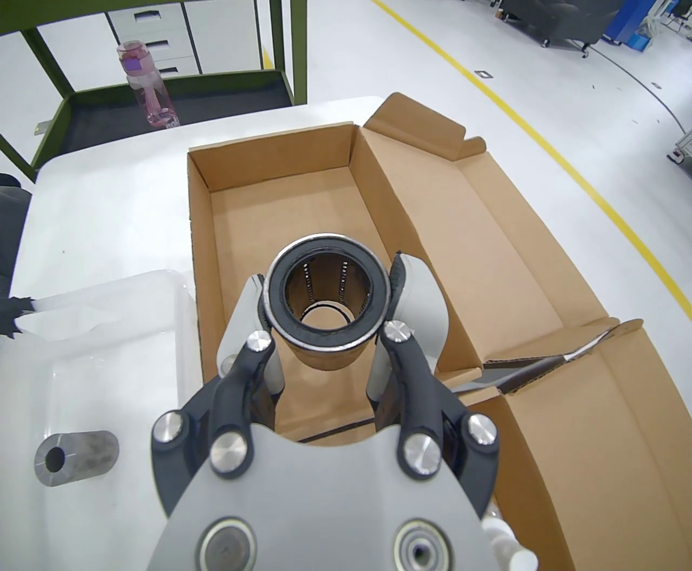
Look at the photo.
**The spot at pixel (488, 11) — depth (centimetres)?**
261.9 centimetres.

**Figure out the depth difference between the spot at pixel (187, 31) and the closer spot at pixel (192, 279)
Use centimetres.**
101.4 centimetres.

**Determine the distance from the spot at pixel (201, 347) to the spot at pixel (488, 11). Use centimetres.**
425.8 centimetres.

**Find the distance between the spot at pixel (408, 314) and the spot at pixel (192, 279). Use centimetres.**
28.4 centimetres.

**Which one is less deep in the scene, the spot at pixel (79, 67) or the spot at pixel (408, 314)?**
The spot at pixel (408, 314).

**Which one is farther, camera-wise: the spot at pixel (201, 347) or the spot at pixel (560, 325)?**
The spot at pixel (560, 325).

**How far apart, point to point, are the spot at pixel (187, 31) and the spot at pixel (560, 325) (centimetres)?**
204.9 centimetres.

